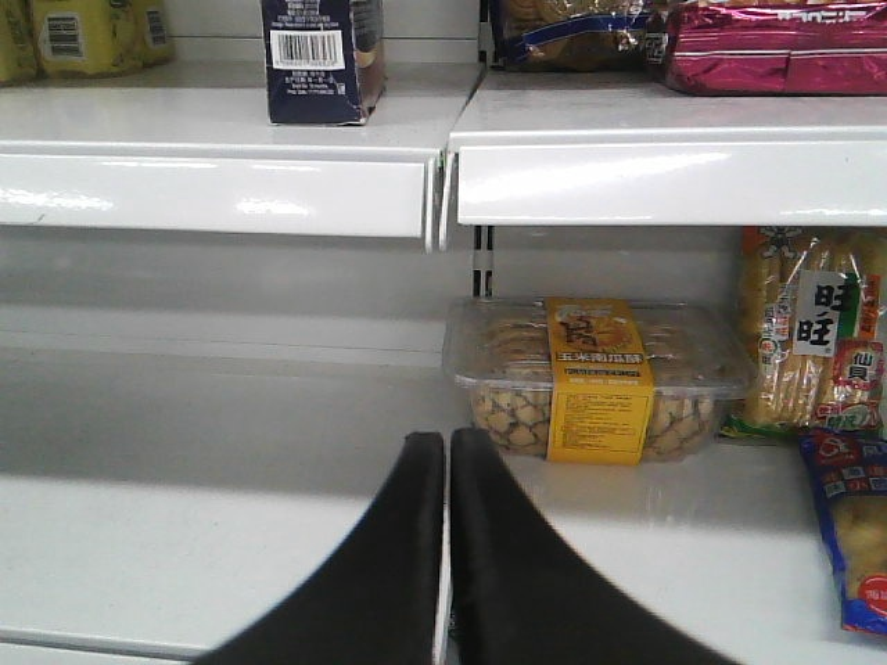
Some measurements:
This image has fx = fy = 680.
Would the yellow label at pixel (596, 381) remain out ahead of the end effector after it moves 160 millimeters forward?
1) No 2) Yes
2
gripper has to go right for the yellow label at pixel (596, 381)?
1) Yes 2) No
1
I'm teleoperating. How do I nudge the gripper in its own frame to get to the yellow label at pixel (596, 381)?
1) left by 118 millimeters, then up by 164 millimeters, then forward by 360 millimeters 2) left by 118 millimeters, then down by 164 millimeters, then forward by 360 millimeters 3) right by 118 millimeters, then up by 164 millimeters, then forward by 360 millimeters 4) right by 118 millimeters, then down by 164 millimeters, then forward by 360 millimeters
4
